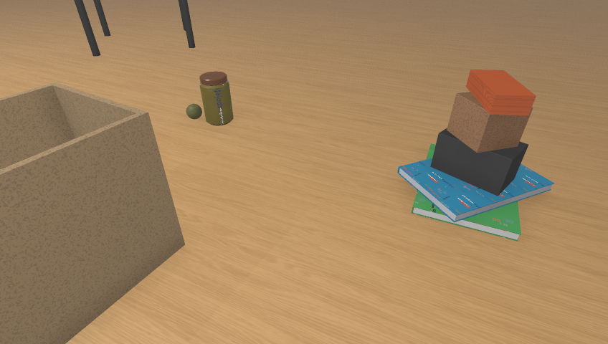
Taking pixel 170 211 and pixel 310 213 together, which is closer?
pixel 170 211

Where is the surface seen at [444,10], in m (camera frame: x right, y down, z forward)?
(0.956, -1.097, 2.308)

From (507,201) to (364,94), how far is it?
22.35 inches

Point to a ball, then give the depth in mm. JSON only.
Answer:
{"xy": [193, 111], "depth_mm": 867}

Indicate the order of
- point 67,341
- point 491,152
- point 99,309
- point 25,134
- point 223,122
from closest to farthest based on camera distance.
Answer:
point 67,341
point 99,309
point 25,134
point 491,152
point 223,122

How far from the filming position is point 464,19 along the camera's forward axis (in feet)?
6.66

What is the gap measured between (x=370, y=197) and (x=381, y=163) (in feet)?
0.40

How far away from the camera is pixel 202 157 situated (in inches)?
28.95

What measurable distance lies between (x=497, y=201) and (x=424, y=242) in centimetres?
15.0

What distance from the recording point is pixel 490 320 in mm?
417

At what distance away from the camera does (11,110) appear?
0.44m

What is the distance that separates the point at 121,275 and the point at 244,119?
1.763 ft

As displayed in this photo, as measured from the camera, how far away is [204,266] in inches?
19.21

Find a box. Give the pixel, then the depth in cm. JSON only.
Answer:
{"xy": [477, 165], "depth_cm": 57.7}

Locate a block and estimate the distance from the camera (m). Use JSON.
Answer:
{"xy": [500, 92], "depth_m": 0.492}

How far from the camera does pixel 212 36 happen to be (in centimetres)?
168.5

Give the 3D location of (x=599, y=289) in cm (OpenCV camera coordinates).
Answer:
(39.4, 15.7, 45.4)

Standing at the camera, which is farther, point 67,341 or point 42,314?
point 67,341

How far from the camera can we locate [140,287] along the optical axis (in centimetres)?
45.8

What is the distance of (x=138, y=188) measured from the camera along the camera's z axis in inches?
16.50
